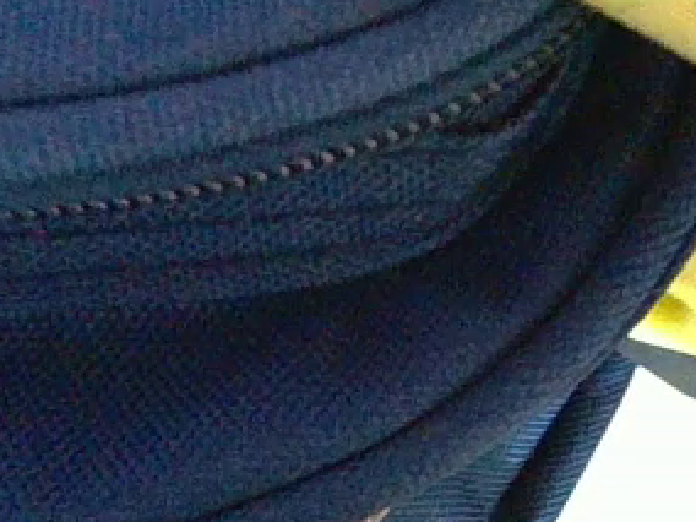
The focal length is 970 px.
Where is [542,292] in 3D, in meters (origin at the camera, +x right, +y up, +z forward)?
(0.014, -0.002, 0.069)

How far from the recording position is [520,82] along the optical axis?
66 millimetres

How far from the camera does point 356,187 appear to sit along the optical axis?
0.216 ft

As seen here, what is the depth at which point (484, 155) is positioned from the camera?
6.7 centimetres

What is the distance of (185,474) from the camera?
0.066 metres

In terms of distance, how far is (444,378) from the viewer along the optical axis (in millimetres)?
69

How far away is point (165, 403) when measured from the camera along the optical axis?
0.067 meters

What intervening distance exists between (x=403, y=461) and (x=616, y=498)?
0.178m

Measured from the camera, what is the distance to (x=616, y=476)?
23.1 cm

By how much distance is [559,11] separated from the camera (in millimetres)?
65

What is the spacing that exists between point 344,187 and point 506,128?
0.46 inches

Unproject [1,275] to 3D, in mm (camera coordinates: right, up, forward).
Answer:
(-23, -1, 65)

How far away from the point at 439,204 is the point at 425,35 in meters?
0.013

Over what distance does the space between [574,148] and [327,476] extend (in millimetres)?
30

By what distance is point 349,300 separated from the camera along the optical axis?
0.072 meters

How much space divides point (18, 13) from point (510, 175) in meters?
0.036

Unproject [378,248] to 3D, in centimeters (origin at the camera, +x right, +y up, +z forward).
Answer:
(0.2, 0.1, 7.1)
